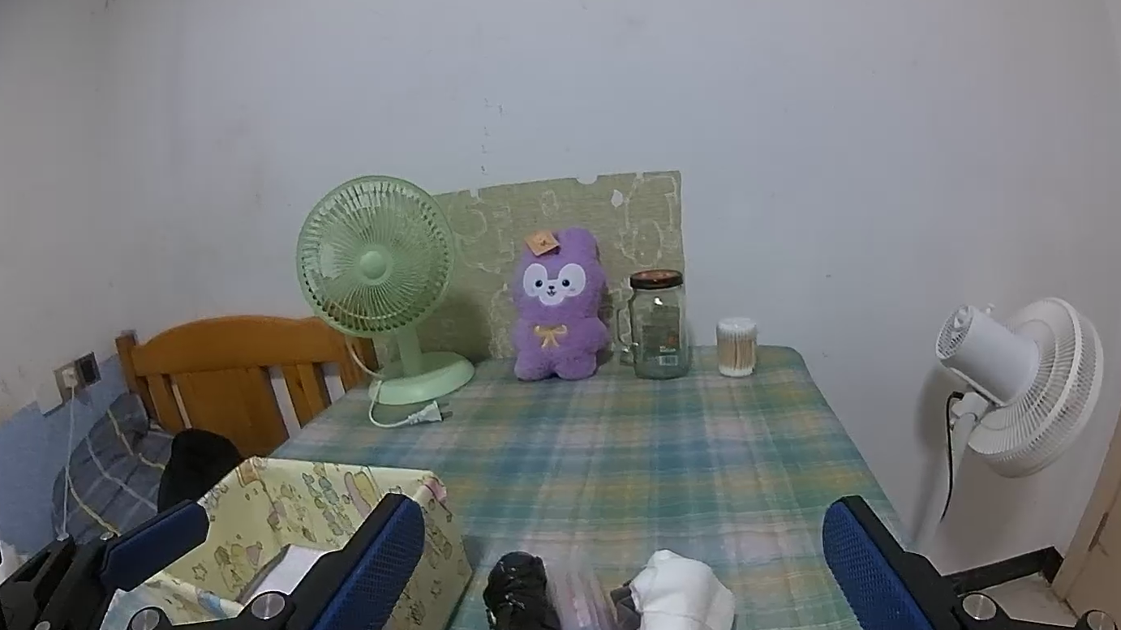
A case fits the purple plush snugly. Would there be room to spare if the white cloth at (688, 608) were put in it instead? Format: JSON
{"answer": "yes"}
If columns are counted from the image's left edge, is the white floor fan's column number minus the purple plush's negative or positive? Format: JSON
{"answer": "positive"}
Suppose the purple plush is pushed on its right side, camera view. Does it slide toward the white floor fan? Format: JSON
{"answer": "no"}
Would a positive result for the width of the white cloth at (688, 608) minus the width of the purple plush indicate a calculation mistake? Format: JSON
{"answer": "yes"}
